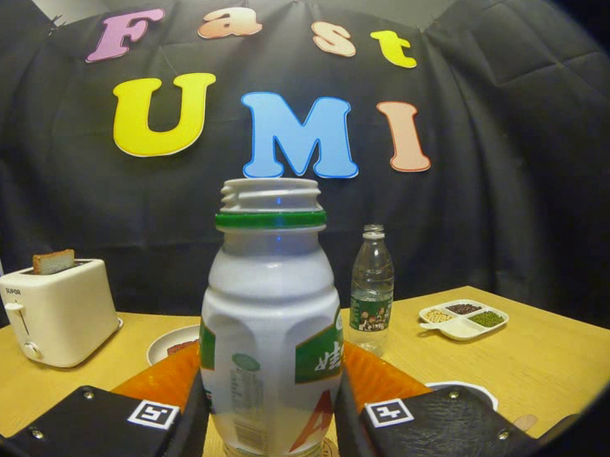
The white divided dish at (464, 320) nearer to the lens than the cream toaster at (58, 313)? no
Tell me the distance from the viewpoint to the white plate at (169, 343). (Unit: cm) 31.4
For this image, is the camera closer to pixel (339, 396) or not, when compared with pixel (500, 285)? yes
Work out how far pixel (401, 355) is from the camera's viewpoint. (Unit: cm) 33.0
